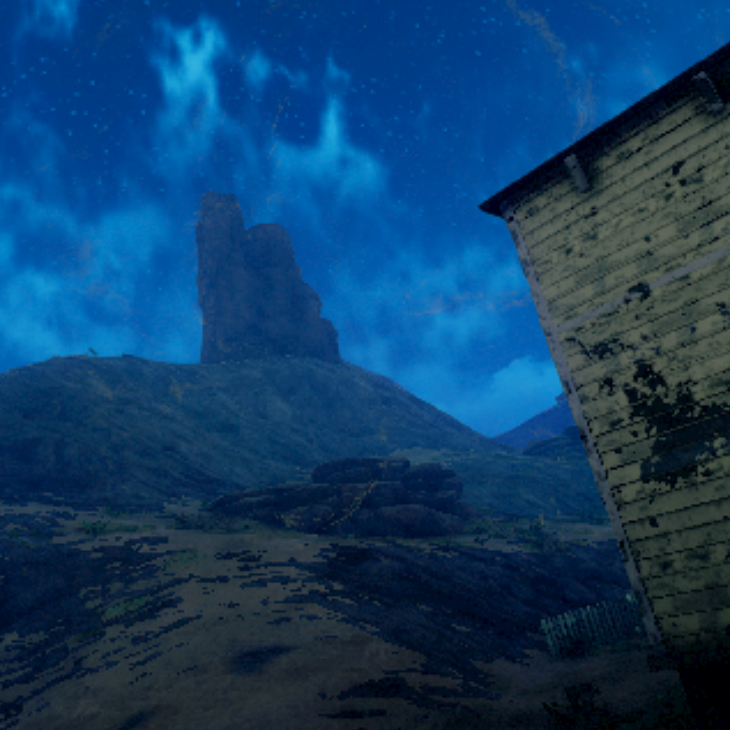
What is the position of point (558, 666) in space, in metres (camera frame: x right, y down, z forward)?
(4.55, 7.11, 18.44)

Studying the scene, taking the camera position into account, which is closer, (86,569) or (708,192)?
(708,192)

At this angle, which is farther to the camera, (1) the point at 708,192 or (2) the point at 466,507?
(2) the point at 466,507

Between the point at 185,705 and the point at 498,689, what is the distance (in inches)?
269

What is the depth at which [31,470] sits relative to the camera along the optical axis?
3907 centimetres

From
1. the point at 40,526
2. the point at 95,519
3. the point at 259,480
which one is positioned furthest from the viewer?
the point at 259,480

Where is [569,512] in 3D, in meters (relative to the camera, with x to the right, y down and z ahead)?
(14.14, 10.08, 53.05)

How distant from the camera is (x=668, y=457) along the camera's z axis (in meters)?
8.85

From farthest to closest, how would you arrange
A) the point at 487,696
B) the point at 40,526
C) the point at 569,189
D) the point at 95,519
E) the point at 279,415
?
the point at 279,415 → the point at 95,519 → the point at 40,526 → the point at 487,696 → the point at 569,189

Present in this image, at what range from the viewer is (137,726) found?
43.3ft

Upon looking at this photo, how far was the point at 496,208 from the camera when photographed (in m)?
10.7

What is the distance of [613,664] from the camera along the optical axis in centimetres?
1697

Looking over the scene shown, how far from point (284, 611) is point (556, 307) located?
11.7 metres

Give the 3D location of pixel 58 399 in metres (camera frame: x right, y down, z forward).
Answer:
(-19.69, 2.11, 46.73)

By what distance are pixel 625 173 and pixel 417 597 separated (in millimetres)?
15758

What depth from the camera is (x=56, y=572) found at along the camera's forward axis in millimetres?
24640

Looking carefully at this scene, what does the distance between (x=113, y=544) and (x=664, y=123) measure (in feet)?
75.1

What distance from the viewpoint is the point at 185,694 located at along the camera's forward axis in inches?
559

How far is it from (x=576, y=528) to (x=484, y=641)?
64.5ft

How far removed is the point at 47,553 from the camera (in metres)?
26.3

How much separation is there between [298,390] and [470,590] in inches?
2147

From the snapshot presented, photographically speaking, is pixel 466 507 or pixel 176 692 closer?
pixel 176 692

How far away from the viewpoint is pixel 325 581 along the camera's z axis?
21.4m
